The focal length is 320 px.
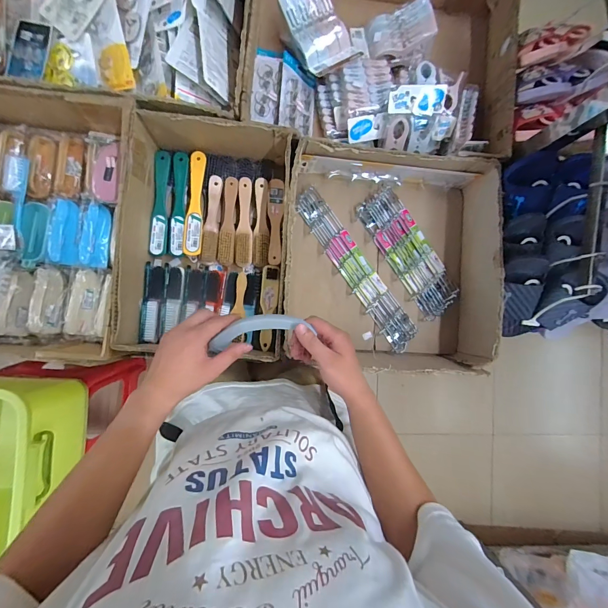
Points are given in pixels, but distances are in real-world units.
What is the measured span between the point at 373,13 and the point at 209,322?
35.49 inches

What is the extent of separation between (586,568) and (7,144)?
2142mm

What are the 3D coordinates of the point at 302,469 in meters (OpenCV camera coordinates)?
(-0.002, 0.194, 0.370)

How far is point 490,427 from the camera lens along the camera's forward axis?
157.4 centimetres

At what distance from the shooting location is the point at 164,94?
0.663m

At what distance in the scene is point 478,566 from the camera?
0.308 m

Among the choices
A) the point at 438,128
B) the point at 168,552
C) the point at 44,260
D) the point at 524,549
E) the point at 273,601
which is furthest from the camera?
the point at 524,549

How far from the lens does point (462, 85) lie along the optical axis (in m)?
0.710

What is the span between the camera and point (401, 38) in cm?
73.3

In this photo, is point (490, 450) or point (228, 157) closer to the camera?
point (228, 157)

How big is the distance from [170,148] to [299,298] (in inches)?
17.15

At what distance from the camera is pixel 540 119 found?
702mm

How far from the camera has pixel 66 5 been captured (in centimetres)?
63.0

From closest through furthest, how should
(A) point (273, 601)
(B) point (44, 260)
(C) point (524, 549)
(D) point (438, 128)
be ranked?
(A) point (273, 601) → (B) point (44, 260) → (D) point (438, 128) → (C) point (524, 549)

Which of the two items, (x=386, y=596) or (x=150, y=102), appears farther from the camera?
(x=150, y=102)

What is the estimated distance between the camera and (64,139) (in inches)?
26.65

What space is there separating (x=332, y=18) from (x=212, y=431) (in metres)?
0.877

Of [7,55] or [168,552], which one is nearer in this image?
[168,552]

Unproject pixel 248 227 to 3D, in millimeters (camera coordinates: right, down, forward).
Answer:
(-126, -174, 717)

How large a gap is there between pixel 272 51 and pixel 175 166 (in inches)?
15.16

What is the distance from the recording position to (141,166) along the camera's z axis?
2.070 ft

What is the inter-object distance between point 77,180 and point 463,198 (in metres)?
0.883

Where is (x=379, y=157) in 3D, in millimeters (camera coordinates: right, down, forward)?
(156, -301, 652)
